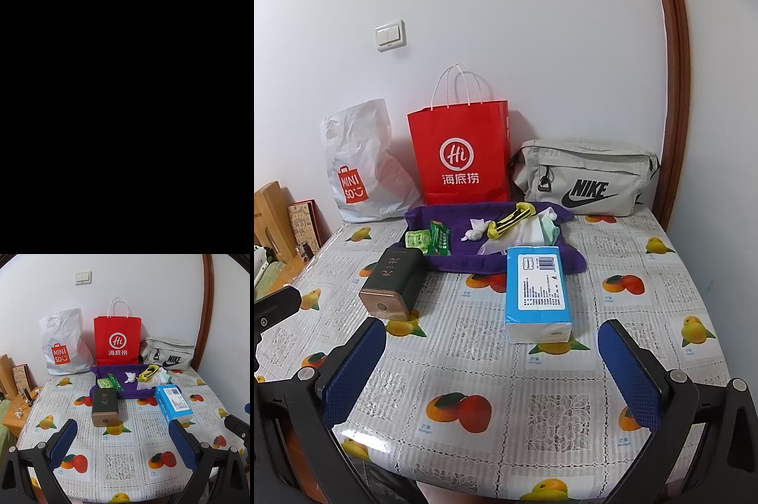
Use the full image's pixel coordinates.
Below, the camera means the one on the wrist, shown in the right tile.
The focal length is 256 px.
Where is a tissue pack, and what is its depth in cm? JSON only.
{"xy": [537, 293], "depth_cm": 35.0}
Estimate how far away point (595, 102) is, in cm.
57.6
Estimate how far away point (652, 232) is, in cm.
54.2
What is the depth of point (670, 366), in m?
0.275
